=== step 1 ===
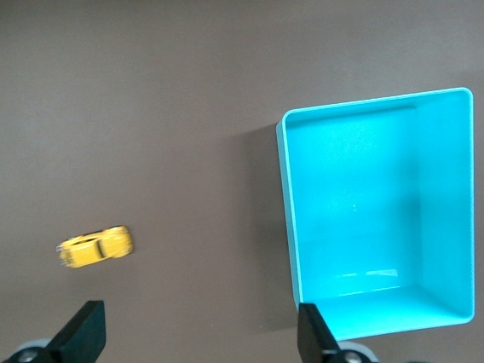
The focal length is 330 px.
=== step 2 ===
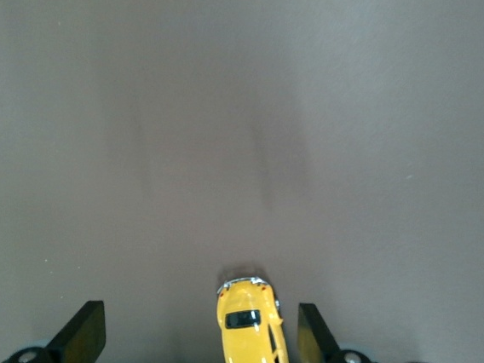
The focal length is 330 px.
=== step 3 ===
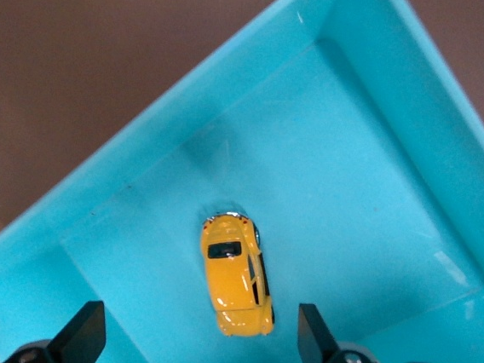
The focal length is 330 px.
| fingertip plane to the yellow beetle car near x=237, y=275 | 72 mm. |
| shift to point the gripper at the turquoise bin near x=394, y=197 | 136 mm right, then 45 mm up. |
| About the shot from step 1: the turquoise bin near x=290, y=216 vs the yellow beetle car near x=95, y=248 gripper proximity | The turquoise bin. |
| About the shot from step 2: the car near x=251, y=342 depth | 218 mm. |
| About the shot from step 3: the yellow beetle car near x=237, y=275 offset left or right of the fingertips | 19 mm right. |
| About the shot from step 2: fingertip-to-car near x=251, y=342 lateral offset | 28 mm right. |
